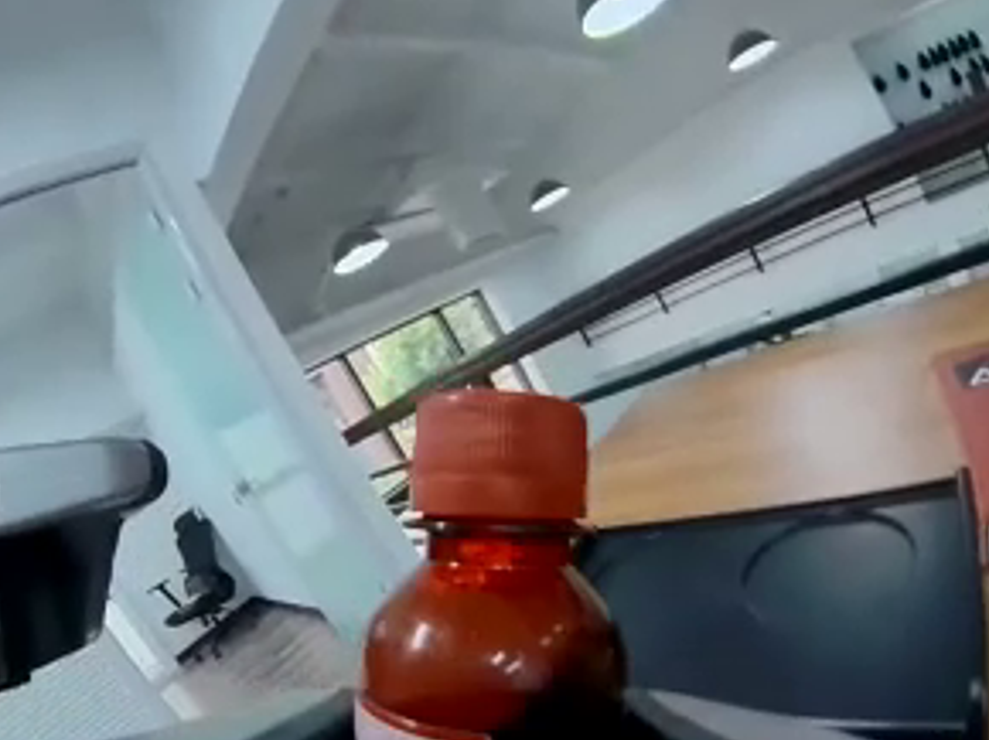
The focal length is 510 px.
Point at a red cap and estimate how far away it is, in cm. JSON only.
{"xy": [503, 451], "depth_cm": 8.4}
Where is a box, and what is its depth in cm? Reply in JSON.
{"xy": [806, 605], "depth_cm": 20.7}
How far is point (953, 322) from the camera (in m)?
0.48
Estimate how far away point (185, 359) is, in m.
2.21
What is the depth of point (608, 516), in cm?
56.4
